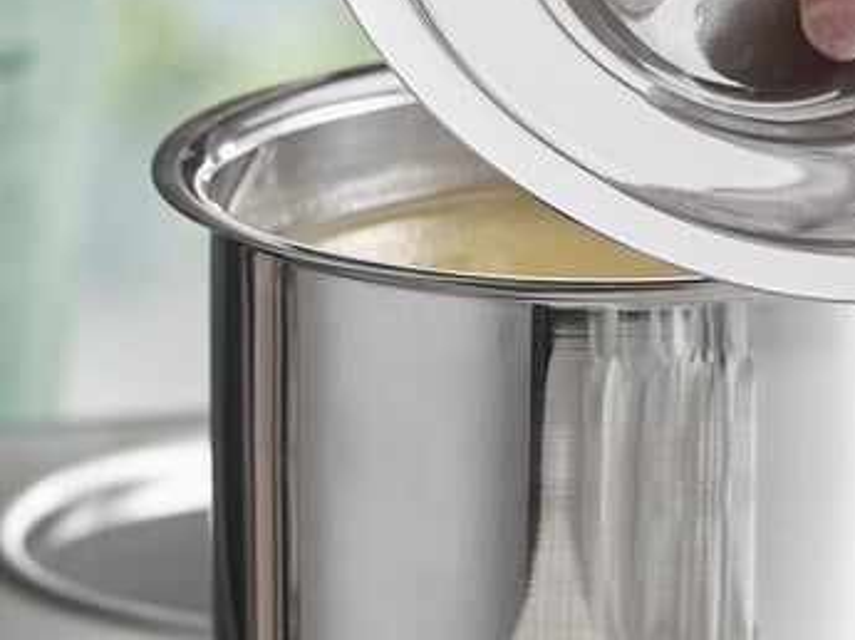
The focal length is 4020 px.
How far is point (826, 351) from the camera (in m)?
0.524
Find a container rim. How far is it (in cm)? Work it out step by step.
Position in the image: (340, 102)
Endpoints: (172, 132), (767, 296)
Span in pixels = sqrt((767 - 172)**2 + (296 - 132)**2) = 617 px
Physical span ~ 8.9 cm
Distance from the camera = focal length * physical span / span in pixels = 4020 * 8.9 / 617 = 58.0 cm
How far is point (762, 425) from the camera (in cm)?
52.2
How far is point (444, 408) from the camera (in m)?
0.523
